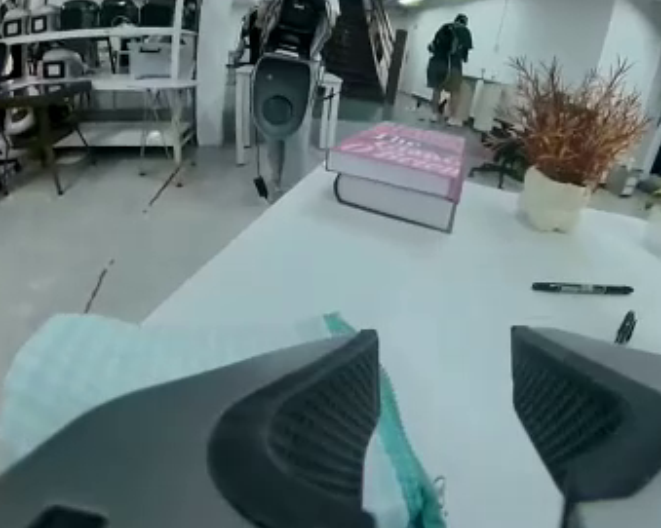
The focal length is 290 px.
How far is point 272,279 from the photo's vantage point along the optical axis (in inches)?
10.83

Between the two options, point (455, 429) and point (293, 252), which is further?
point (293, 252)

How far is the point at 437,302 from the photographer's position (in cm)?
25.3

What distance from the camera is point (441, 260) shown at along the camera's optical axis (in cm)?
30.2

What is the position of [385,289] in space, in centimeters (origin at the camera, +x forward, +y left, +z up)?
(26.8, -4.8, -2.4)

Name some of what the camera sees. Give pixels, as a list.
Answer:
- pouch (129, 359)

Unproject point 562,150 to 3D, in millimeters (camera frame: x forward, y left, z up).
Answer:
(272, -286, 135)

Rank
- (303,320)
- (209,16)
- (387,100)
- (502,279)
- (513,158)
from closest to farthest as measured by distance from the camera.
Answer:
(303,320)
(502,279)
(209,16)
(513,158)
(387,100)

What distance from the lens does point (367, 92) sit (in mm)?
4327

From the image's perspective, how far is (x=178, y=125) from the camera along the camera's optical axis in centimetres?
220.1

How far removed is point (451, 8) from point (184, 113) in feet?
14.743

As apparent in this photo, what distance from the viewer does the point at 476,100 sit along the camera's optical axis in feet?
10.469

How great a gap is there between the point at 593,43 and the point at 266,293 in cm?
365.0

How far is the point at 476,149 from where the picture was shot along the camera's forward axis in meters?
2.851

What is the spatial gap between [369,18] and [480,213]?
6348 millimetres

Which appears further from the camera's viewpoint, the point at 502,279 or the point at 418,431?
the point at 502,279

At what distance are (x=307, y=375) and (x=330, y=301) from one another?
17.8 cm

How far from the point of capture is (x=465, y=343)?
0.216 m
